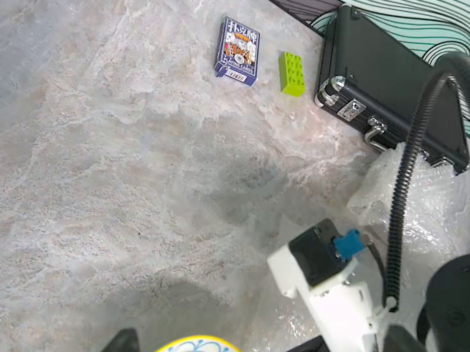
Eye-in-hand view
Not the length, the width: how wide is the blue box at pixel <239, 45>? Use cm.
~6.0cm
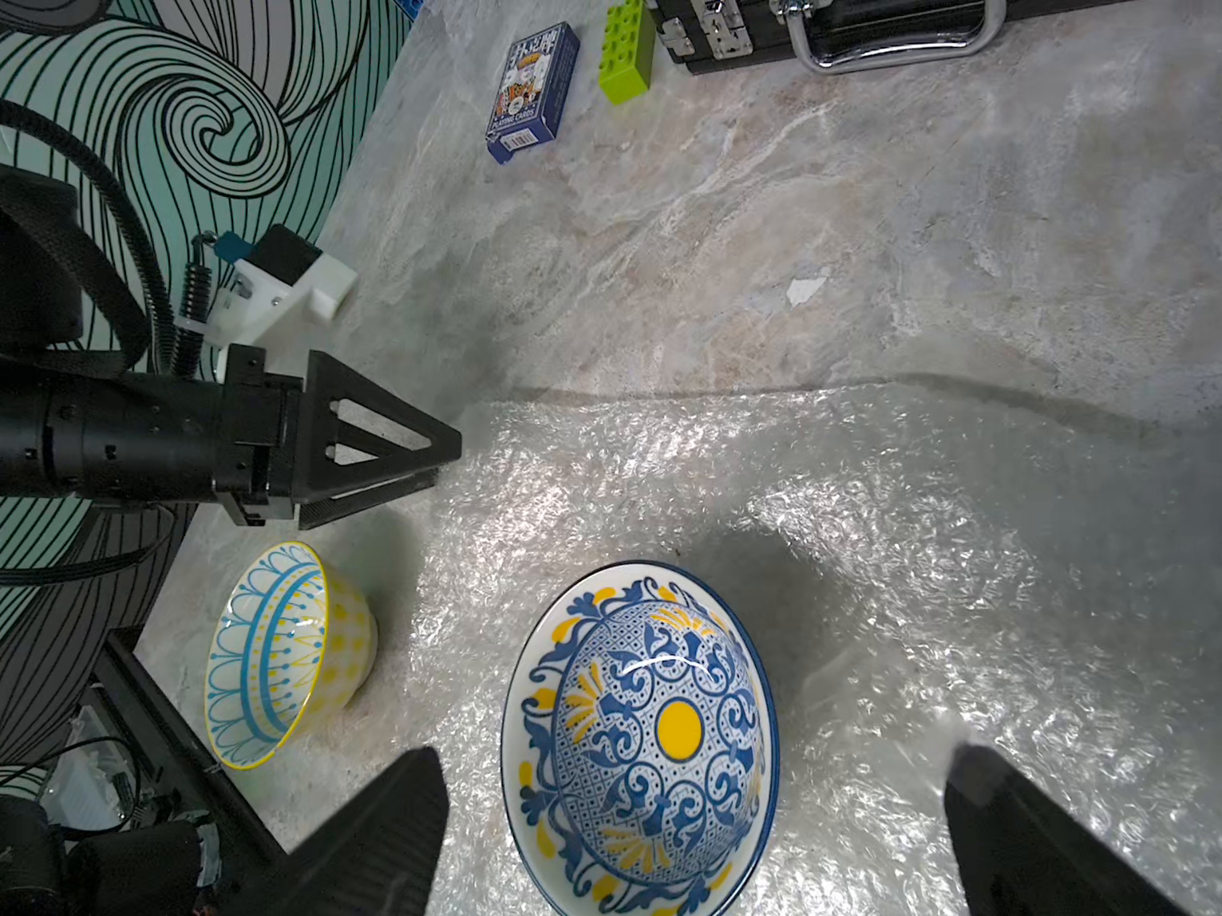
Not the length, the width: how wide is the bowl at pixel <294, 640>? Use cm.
~11.9cm
